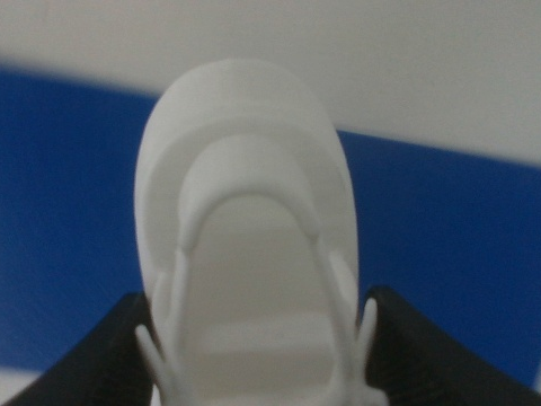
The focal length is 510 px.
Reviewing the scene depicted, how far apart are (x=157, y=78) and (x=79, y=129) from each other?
0.095ft

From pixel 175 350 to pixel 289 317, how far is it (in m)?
0.046

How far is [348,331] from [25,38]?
133mm

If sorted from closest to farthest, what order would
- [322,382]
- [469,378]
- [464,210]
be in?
[469,378]
[322,382]
[464,210]

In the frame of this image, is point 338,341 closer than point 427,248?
Yes

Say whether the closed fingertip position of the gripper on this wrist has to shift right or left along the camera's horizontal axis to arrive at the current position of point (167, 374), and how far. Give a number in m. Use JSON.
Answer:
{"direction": "left", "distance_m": 0.023}

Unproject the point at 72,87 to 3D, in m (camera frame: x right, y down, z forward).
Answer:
(-0.061, -0.036, 0.156)

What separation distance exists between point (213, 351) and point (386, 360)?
4.2 centimetres

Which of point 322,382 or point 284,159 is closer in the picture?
point 284,159

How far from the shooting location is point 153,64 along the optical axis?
0.159 meters

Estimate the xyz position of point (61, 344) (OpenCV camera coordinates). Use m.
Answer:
(-0.072, 0.049, 0.173)

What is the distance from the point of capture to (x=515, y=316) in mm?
188

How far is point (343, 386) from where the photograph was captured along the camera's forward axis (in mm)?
149

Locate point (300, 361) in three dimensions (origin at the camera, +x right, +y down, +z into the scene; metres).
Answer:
(0.009, 0.047, 0.152)

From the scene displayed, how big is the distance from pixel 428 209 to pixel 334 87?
5.2cm

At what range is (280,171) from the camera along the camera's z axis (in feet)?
0.406

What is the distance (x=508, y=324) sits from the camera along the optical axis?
0.620ft

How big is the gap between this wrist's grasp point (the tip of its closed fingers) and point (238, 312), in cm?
1.2

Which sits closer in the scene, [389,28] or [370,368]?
[370,368]

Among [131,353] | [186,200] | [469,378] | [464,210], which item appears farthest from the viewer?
[464,210]

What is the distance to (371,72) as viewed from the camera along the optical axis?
16.6cm

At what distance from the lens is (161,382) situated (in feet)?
0.391

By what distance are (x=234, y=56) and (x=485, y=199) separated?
0.096m

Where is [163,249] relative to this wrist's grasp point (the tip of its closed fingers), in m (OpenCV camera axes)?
(-0.026, -0.017, 0.008)

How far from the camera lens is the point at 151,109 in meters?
0.160

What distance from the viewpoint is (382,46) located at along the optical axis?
16.5cm

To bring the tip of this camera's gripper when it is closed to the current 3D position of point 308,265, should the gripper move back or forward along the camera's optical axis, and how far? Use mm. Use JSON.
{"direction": "forward", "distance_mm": 36}
